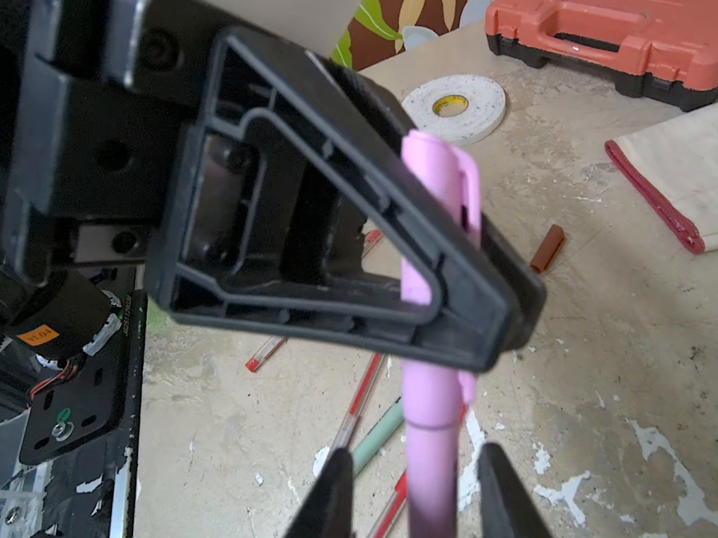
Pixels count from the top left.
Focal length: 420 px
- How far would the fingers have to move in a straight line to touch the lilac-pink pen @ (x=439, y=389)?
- My estimate: 2.3 centimeters.
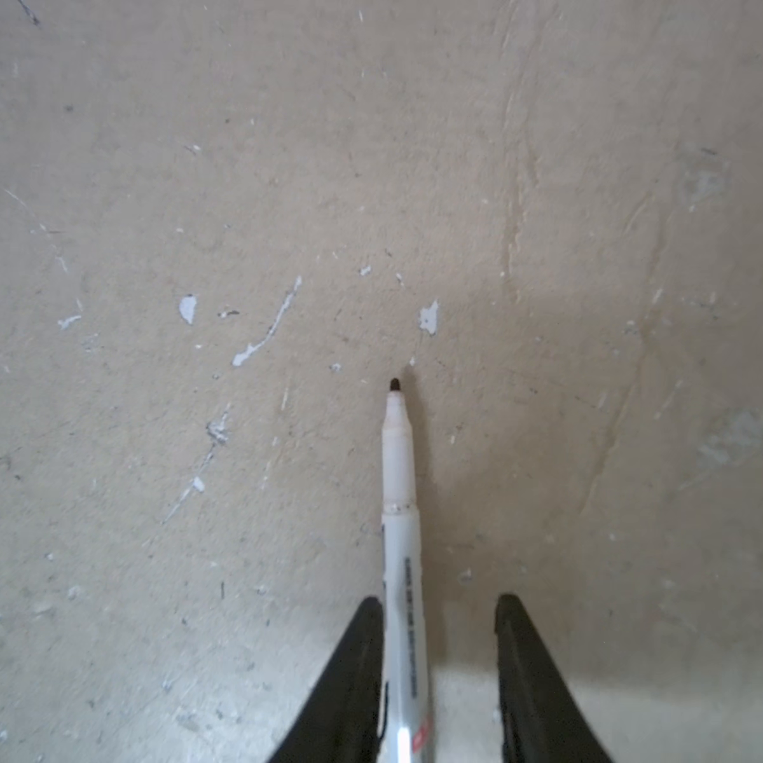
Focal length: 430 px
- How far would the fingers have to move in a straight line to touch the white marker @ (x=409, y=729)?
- My estimate: 3.2 centimeters.
